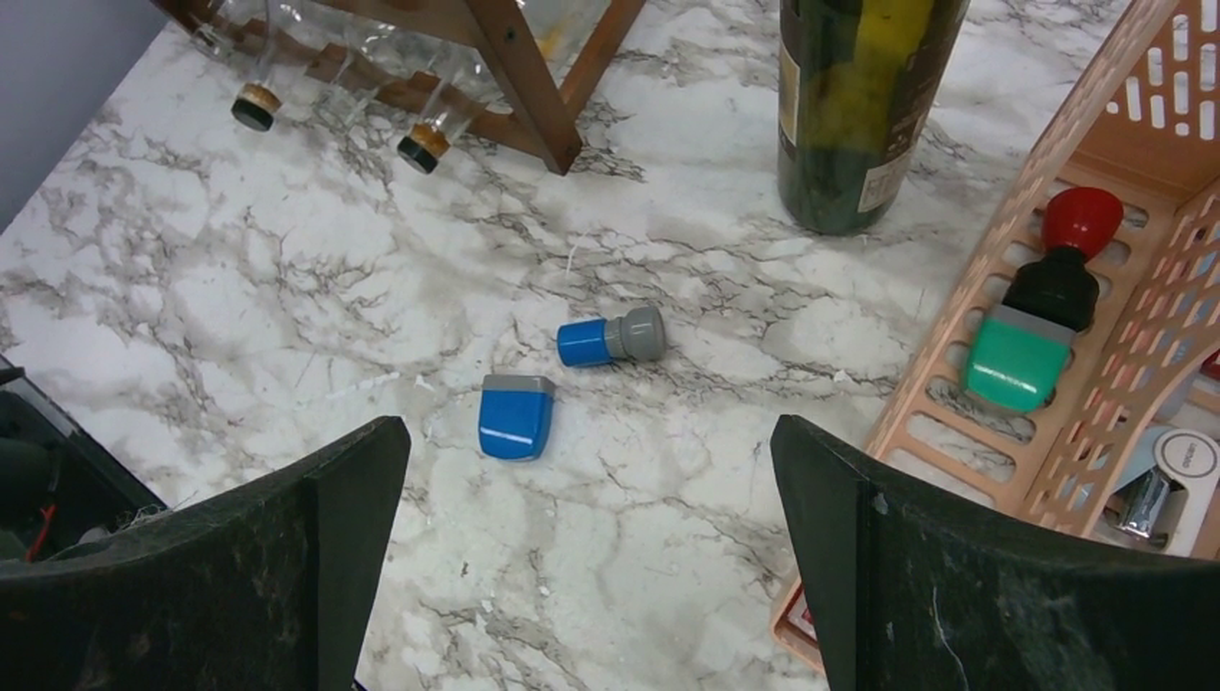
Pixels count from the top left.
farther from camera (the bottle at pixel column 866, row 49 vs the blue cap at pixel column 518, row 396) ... the blue cap
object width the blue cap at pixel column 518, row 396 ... 45 mm
